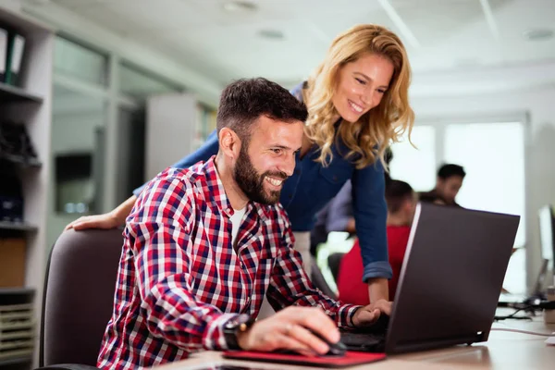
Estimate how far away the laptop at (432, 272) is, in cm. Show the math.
Edges: (342, 341), (519, 216)
Physical size ≈ 34.3 cm
Size in pixels = √((519 - 342)² + (341 - 216)²) = 217 px
Focal length ≈ 620 px
Distance from the camera = focal length × physical size / size in pixels = 620 × 34.3 / 217 = 98.0 cm
